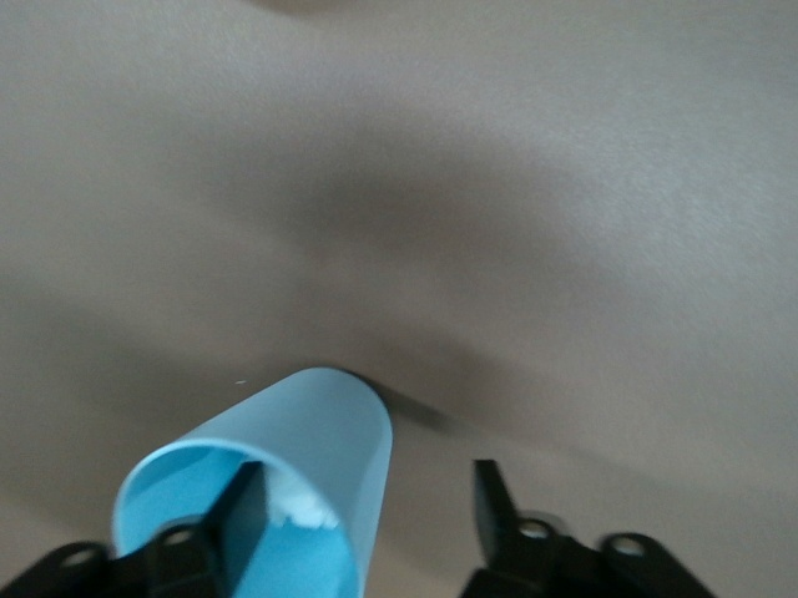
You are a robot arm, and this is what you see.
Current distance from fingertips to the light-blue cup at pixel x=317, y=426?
about 2.9 cm
